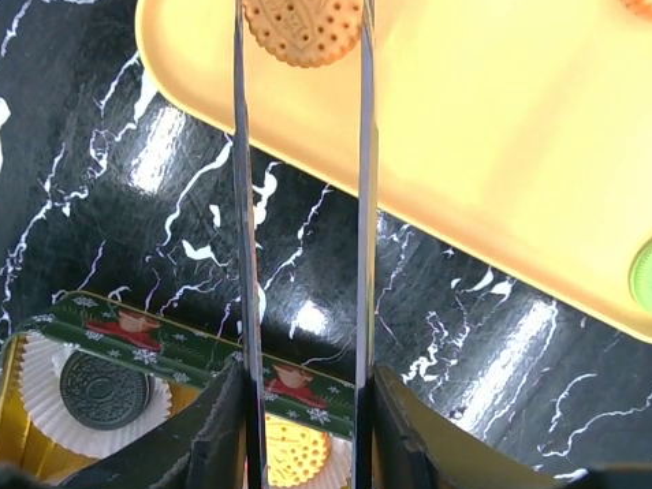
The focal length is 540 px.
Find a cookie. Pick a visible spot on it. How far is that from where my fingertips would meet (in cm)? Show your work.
Where the fingertips would meet: pixel (308, 376), depth ~ 14.9 cm
Cookie: pixel (302, 17), depth ~ 20.0 cm
Ahead = object depth - fingertip depth = 20.0 - 14.9 = 5.1 cm
Right of the fingertips ~ -0.3 cm
Down from the fingertips ~ -12.8 cm
Total distance = sqrt(ahead**2 + right**2 + down**2) = sqrt(5.1**2 + (-0.3)**2 + (-12.8)**2) = 13.8 cm
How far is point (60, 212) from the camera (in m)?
0.260
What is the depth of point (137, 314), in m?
0.267
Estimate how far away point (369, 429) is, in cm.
13.0
